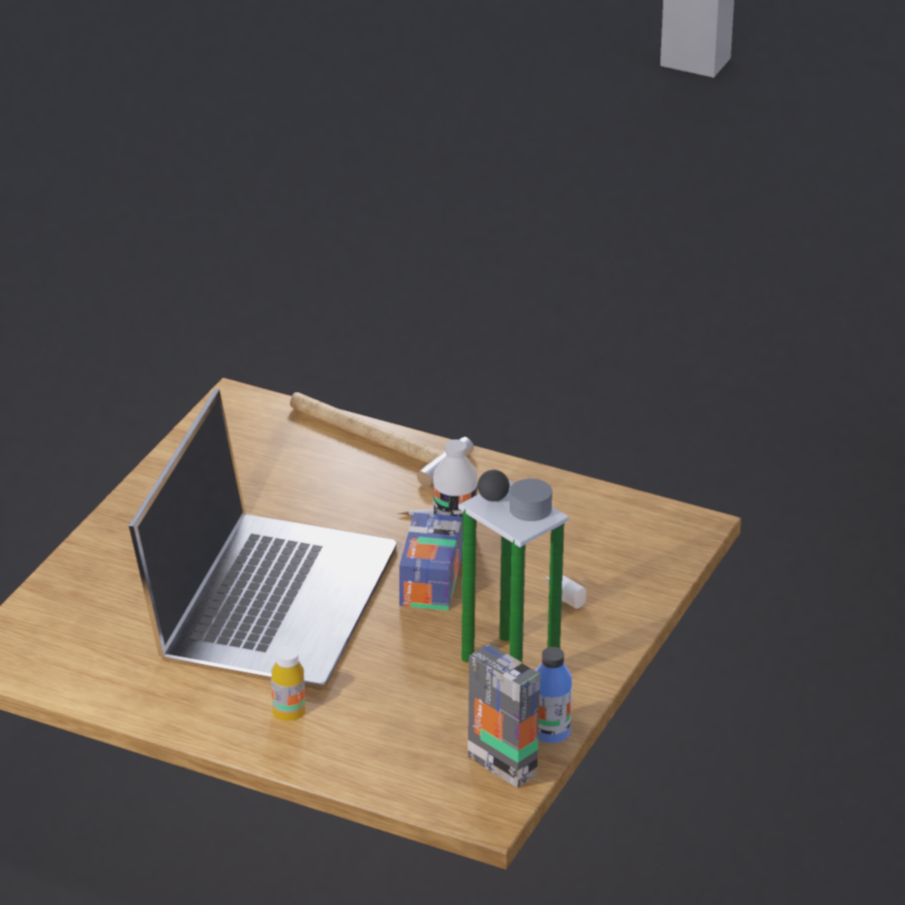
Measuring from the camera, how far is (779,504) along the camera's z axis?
6301mm

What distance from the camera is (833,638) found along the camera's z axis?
5.965 metres

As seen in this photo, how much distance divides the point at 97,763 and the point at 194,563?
952 mm

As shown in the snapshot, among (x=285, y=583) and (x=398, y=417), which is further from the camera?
(x=398, y=417)

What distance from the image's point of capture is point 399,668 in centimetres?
471.7

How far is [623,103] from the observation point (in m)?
7.580

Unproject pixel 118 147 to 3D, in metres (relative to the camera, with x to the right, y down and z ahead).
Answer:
(-0.724, -0.660, 7.394)

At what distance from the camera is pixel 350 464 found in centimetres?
512.8

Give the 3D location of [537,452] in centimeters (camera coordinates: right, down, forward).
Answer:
(16.0, 0.1, 643.5)

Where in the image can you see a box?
(503, 715)

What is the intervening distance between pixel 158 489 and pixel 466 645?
1.560 ft

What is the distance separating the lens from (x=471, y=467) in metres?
4.901

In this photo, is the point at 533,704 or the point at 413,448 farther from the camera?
the point at 413,448

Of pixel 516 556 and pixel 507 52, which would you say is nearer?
pixel 516 556

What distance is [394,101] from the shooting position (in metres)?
7.578

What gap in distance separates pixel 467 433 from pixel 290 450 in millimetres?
1355

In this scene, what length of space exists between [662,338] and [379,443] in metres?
1.705

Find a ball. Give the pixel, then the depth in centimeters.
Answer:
(493,485), 457.0 centimeters

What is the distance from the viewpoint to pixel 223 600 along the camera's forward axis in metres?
4.823
